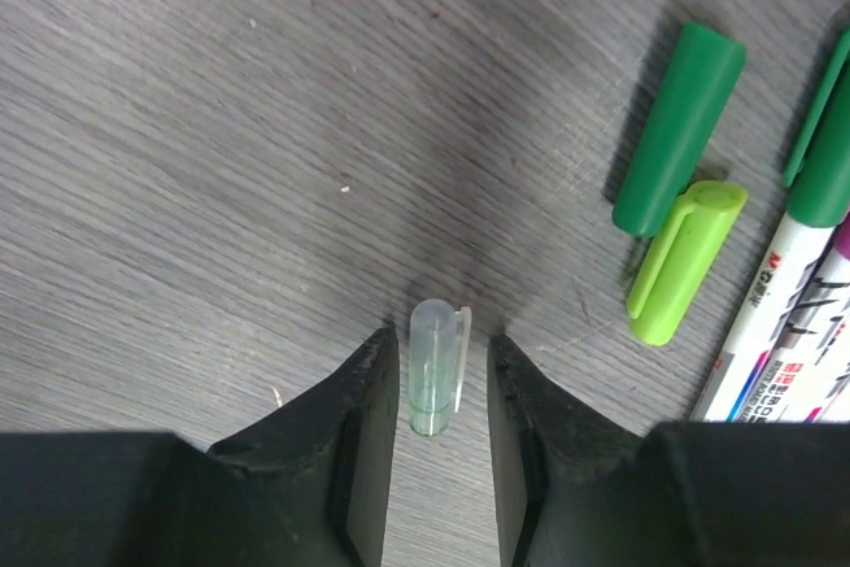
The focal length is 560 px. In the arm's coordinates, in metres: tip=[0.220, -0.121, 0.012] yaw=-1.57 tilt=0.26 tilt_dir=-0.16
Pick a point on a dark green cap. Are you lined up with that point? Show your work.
Dark green cap: at (706, 60)
Where the gripper would land: (439, 345)
Gap right in the picture ≈ 0.047 m
Gap up in the picture ≈ 0.076 m
Picture right, in the arm's axes = (cos(yaw), sin(yaw)) = (cos(-1.57), sin(-1.57)) = (0.001, -1.000)
Picture up, in the arm's axes = (-sin(yaw), cos(yaw)) = (1.000, 0.001)
Move = gap right · picture right + gap up · picture up = 0.047 · (0.001, -1.000) + 0.076 · (1.000, 0.001) = (0.076, -0.047) m
Goal = tip + move = (0.220, -0.121) + (0.076, -0.047) = (0.296, -0.168) m
Length of the move = √(0.076² + (-0.047)²) = 0.089 m
Lined up (within 0.02 m)? 0.089 ≥ 0.02, so no
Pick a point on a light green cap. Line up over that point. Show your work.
Light green cap: at (706, 209)
Where the gripper would land: (439, 345)
Gap right in the picture ≈ 0.055 m
Gap up in the picture ≈ 0.046 m
Picture right, in the arm's axes = (cos(yaw), sin(yaw)) = (cos(-1.57), sin(-1.57)) = (0.001, -1.000)
Picture up, in the arm's axes = (-sin(yaw), cos(yaw)) = (1.000, 0.001)
Move = gap right · picture right + gap up · picture up = 0.055 · (0.001, -1.000) + 0.046 · (1.000, 0.001) = (0.046, -0.055) m
Goal = tip + move = (0.220, -0.121) + (0.046, -0.055) = (0.266, -0.176) m
Length of the move = √(0.046² + (-0.055)²) = 0.072 m
Lined up before moving (within 0.02 m)? 0.072 ≥ 0.02, so no
